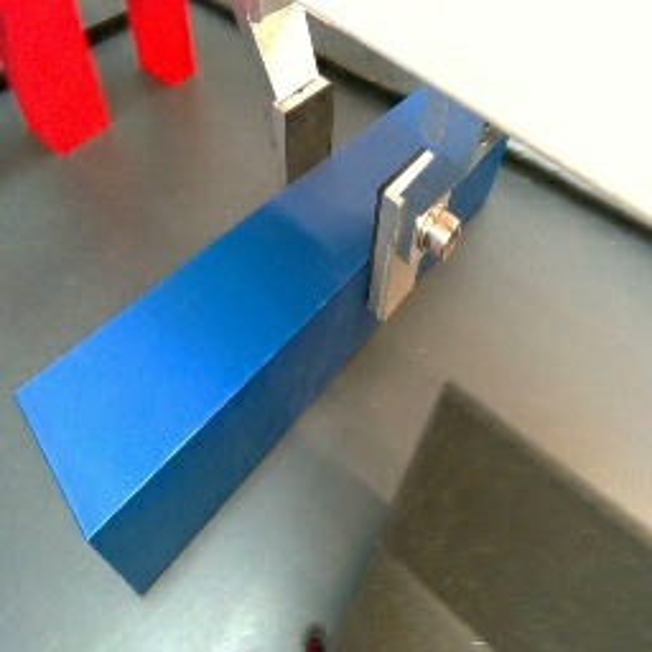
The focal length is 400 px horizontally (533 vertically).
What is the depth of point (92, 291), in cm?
16.2
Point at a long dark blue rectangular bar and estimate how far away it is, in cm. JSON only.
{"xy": [156, 418], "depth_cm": 10.7}
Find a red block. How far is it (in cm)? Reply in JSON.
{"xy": [161, 31], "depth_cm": 22.4}
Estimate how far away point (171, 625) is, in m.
0.107
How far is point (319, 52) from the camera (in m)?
0.256
